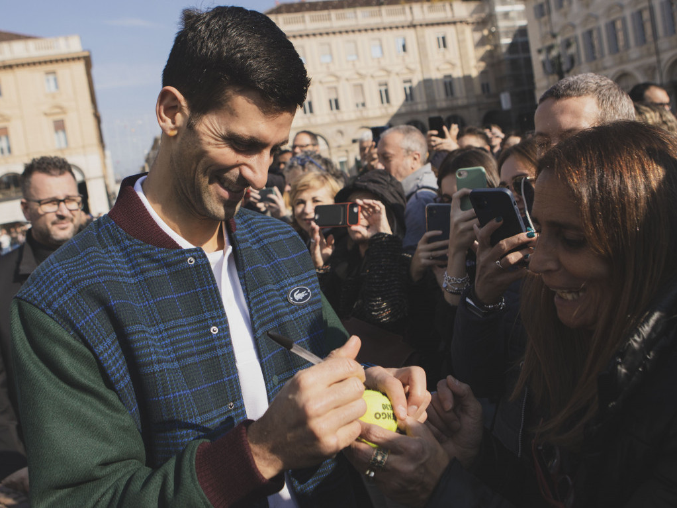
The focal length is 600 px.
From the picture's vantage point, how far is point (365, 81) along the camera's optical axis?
46986 mm

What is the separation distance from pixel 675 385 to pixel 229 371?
1107 mm

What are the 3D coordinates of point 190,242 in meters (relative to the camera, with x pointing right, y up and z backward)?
(-0.46, 0.04, -1.84)

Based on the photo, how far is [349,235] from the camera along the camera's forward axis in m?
4.10

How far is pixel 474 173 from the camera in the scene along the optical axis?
10.9 ft

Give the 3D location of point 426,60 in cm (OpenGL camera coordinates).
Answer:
(697, 1537, -4853)

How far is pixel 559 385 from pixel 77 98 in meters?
44.8

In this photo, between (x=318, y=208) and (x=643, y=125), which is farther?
(x=318, y=208)

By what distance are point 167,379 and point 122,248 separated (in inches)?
15.7

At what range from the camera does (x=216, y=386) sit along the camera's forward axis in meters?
1.66

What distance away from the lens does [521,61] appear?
50699 mm

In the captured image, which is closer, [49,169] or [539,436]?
[539,436]

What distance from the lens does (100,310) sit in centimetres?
151

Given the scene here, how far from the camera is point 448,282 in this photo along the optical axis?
278 cm

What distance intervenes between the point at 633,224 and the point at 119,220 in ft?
4.63

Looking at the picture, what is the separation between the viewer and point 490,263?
2.36m

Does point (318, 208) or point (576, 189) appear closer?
point (576, 189)

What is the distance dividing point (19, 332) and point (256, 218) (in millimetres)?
915

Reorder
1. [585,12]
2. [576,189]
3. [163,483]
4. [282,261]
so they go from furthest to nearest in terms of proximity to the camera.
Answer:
[585,12] > [282,261] > [576,189] > [163,483]

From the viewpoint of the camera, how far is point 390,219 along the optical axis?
13.1 ft

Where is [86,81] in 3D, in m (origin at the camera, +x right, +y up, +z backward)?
(-17.62, 12.03, -41.42)

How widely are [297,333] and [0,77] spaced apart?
4612 cm

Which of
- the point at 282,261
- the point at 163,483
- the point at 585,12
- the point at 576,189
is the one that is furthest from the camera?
the point at 585,12
